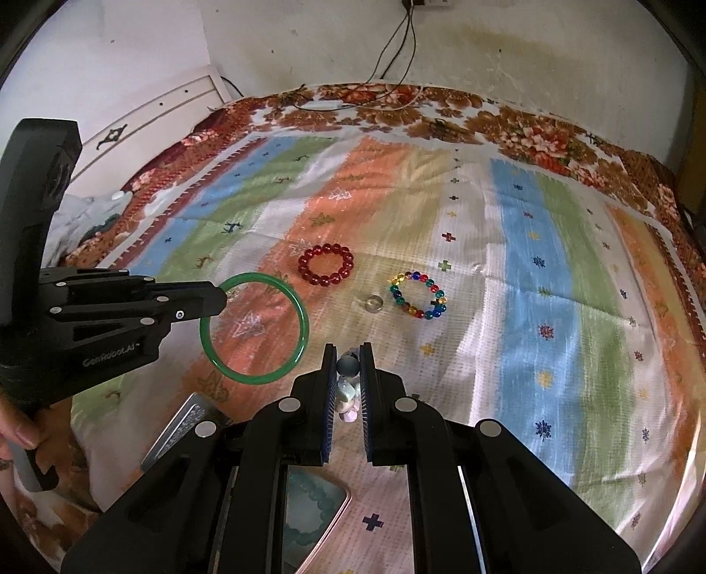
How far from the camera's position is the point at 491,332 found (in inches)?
10.45

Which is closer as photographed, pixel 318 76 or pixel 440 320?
pixel 440 320

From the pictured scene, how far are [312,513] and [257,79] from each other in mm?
1395

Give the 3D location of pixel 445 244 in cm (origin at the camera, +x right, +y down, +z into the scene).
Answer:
(12.7, -6.0, 34.8)

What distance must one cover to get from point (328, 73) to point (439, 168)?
0.734m

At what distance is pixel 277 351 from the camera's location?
0.884 ft

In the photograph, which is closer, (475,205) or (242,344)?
(242,344)

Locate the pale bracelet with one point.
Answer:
(347, 389)

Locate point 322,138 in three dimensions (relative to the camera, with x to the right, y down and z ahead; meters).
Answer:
(-0.078, -0.394, 0.631)

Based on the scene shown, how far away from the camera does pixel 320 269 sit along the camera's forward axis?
34.3cm

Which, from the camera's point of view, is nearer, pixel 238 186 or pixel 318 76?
pixel 238 186

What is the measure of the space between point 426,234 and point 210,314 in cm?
30.1

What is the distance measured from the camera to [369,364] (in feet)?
0.334

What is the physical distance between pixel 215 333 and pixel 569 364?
1.350 feet

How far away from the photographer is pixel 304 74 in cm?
84.1

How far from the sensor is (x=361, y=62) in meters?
0.747

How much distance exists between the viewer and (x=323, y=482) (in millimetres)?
179

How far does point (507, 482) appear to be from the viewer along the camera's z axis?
41 mm
